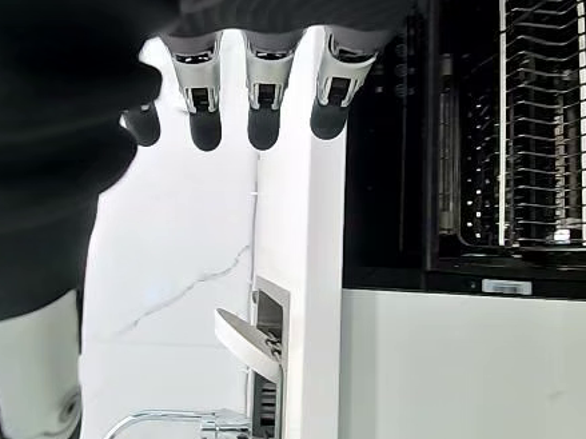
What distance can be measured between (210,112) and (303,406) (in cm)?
34.7

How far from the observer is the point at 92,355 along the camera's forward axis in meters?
0.865

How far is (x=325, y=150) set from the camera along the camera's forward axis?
443 mm

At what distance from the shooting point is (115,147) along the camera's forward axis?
0.202 feet

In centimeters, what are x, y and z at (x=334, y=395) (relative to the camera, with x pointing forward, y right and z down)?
(43.7, 3.9, 17.5)

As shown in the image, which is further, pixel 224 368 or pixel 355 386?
pixel 224 368

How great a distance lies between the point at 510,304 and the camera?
52.0 centimetres

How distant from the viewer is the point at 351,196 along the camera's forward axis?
477 mm

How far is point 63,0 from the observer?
4.4 cm

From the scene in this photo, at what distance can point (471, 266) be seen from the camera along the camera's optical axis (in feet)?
1.681

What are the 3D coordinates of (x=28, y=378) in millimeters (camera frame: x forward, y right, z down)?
(65, -44, 27)

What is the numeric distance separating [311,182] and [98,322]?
0.669m

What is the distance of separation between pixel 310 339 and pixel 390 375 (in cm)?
11.1

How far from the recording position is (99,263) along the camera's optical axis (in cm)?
87.1

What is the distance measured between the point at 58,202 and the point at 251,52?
3.92 inches

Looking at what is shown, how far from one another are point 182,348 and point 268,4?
0.935 meters

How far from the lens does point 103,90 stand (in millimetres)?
53

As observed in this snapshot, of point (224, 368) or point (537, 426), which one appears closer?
point (537, 426)

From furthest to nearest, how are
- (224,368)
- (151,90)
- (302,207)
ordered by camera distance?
1. (224,368)
2. (302,207)
3. (151,90)

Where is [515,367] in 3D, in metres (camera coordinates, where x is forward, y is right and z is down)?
(0.518, 0.242, 0.163)

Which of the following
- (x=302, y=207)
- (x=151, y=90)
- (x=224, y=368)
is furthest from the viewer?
(x=224, y=368)

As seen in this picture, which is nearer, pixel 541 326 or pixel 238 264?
pixel 541 326

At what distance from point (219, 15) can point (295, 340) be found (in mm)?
433
